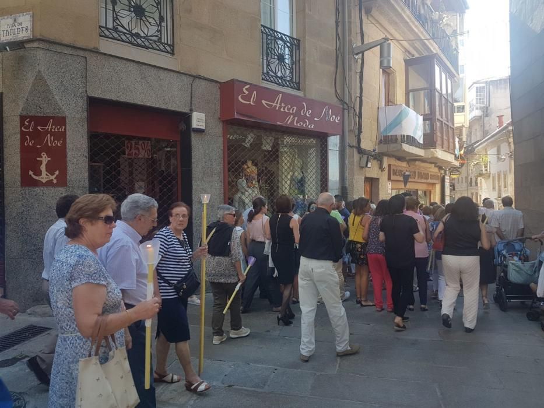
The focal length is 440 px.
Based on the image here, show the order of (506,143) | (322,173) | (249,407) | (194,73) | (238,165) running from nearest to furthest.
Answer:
(249,407) < (194,73) < (238,165) < (322,173) < (506,143)

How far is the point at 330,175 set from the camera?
1078cm

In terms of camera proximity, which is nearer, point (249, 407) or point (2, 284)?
point (249, 407)

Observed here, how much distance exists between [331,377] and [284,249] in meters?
2.09

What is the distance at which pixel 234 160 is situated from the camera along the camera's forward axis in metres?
8.78

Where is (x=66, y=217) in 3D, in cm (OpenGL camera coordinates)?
(-107, -7, -229)

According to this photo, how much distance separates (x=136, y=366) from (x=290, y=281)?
10.5 ft

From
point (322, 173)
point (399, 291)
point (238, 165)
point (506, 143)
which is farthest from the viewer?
point (506, 143)

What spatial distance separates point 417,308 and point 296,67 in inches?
231

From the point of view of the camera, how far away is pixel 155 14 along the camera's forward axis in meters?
7.14

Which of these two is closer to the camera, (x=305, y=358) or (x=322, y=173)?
(x=305, y=358)

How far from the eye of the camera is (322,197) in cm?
493

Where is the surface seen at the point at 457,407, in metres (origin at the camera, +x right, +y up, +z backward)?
(1.53, -1.68, -3.61)

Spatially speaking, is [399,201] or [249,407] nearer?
[249,407]

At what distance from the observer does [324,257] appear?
4609mm

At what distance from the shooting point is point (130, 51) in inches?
262

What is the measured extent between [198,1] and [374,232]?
491 centimetres

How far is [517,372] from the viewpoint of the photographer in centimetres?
432

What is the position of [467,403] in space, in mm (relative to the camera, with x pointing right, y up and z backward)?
(1636, -1672, -3666)

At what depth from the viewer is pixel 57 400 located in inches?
86.5

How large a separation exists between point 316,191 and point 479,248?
182 inches

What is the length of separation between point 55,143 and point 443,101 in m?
14.5

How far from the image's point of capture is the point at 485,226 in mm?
6562
